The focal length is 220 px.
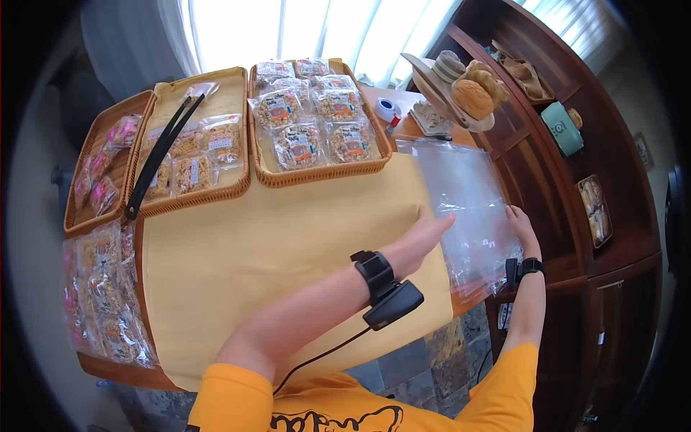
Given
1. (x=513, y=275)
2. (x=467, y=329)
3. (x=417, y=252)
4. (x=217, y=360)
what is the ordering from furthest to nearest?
(x=467, y=329), (x=513, y=275), (x=417, y=252), (x=217, y=360)

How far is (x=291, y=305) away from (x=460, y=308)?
33.4cm

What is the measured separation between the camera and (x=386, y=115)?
468 millimetres

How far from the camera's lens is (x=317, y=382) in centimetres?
33.2

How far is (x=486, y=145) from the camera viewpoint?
131.8 cm

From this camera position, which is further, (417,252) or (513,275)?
(513,275)

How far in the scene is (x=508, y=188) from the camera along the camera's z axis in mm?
1214

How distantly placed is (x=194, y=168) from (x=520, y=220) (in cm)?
67.0

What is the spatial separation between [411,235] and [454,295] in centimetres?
20.4

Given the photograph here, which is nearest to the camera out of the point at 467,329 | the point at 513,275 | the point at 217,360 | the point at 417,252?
the point at 217,360

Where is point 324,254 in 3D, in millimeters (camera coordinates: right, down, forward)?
(-33, 53, 341)

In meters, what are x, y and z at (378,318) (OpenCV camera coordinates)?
(0.037, 0.111, 0.231)

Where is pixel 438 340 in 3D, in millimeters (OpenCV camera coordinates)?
(549, 710, 1089)

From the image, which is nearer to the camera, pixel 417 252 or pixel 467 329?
pixel 417 252

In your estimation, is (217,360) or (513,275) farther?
(513,275)

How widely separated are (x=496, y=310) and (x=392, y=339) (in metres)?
1.185

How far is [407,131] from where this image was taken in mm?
512

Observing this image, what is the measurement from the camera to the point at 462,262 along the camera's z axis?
0.397 m

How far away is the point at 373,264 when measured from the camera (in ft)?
0.817

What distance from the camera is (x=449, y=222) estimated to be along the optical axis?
29.4 cm

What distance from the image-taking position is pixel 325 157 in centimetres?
37.9

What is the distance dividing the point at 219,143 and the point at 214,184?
80mm

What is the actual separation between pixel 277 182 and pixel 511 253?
0.564 meters
